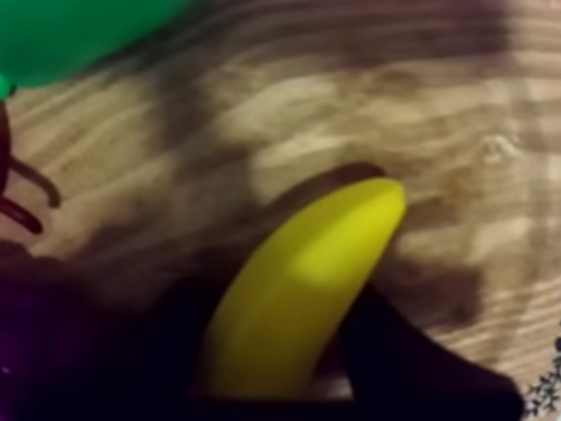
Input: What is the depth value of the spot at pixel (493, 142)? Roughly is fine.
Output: 12 cm
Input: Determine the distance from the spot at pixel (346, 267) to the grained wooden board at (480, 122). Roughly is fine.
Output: 6 cm
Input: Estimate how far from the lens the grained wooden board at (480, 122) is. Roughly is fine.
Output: 12 cm
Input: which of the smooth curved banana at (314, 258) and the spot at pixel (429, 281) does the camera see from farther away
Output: the spot at pixel (429, 281)
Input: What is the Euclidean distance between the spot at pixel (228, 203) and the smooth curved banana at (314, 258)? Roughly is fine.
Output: 3 cm
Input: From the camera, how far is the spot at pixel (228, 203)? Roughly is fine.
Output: 12 cm
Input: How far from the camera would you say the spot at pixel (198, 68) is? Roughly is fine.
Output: 11 cm
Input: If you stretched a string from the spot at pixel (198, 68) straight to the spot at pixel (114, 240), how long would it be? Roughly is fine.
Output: 6 cm
